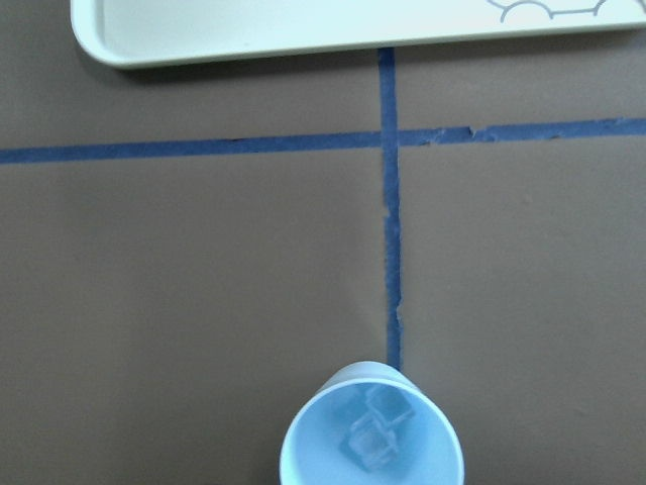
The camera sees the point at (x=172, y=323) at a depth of 11.4 in.
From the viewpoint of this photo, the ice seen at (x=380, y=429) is 10.6 in away.
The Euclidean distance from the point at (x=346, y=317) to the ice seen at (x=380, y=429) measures 2.6 in.
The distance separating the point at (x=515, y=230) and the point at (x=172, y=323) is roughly 8.5 in.
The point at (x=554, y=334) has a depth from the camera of 10.7 in.
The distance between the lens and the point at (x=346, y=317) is 11.1 in.
